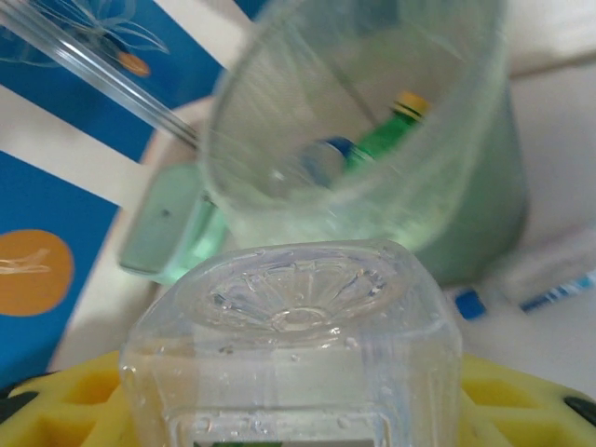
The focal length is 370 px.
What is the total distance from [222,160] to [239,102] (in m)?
0.08

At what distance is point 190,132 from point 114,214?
0.27 meters

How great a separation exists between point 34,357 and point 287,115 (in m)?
0.67

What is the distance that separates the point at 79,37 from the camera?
0.69m

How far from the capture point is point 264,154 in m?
0.39

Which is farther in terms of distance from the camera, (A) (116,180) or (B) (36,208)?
(A) (116,180)

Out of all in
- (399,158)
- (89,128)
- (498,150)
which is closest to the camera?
(399,158)

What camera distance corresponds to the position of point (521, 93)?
1.576 ft

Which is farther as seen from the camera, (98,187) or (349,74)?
(98,187)

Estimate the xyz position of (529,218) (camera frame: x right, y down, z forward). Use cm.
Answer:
(26.5, -0.6, 41.2)

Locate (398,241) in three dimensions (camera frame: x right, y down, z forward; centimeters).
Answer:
(7.5, 1.3, 26.9)

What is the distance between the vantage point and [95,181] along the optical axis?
76.7 cm

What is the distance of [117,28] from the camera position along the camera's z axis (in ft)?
2.11

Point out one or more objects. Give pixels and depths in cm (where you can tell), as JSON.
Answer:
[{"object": "green bottle", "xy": [396, 126], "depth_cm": 34.5}, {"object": "clear bottle", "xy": [293, 336]}]

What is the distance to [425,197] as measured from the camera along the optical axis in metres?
0.22

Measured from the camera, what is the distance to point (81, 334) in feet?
2.45

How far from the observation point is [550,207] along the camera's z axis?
40.3 cm

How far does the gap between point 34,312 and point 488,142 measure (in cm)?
79.3
